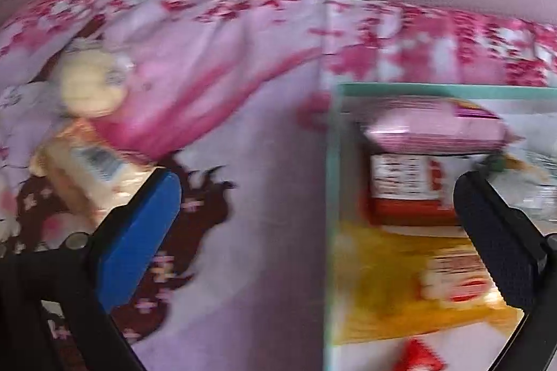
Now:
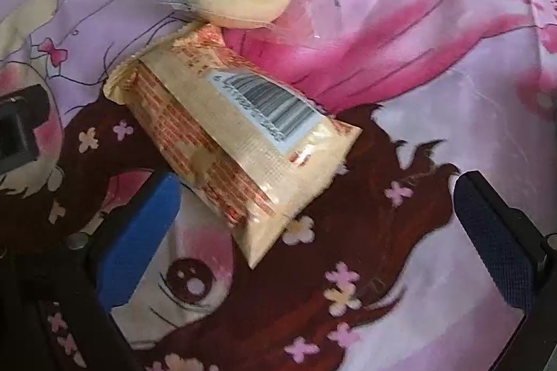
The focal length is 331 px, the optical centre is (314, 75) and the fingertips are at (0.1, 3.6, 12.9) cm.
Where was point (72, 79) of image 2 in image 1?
[15, 166]
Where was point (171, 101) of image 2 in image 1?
[60, 169]
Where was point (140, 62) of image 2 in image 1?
[44, 150]
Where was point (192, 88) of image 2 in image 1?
[67, 160]
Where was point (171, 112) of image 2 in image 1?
[61, 176]
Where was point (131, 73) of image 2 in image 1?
[41, 156]
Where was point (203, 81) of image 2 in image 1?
[70, 155]
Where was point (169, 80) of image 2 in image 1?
[57, 157]
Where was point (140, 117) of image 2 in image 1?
[53, 182]
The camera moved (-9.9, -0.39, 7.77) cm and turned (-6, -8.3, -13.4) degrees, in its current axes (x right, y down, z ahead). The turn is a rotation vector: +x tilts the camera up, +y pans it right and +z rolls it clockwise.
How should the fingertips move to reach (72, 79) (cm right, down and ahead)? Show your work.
Same point in image 1: (15, 166)
Lens distortion: too large to triangulate
Depth by eye ≈ 14.1 cm
Right of the camera ≈ -12.8 cm
Down from the camera ≈ 0.2 cm
Offset = (right, down, depth) - fingertips = (-12.8, 0.2, 14.1) - (0.1, 3.6, 12.9) = (-12.9, -3.4, 1.2) cm
If I closed now, would that point be between the fingertips? no
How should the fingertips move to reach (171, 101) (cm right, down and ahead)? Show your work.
Same point in image 1: (60, 169)
Lens distortion: too large to triangulate
Depth by eye ≈ 11.6 cm
Right of the camera ≈ -5.4 cm
Down from the camera ≈ 1.0 cm
Offset = (right, down, depth) - fingertips = (-5.4, 1.0, 11.6) - (0.1, 3.6, 12.9) = (-5.5, -2.6, -1.3) cm
If I closed now, would that point be between the fingertips? no
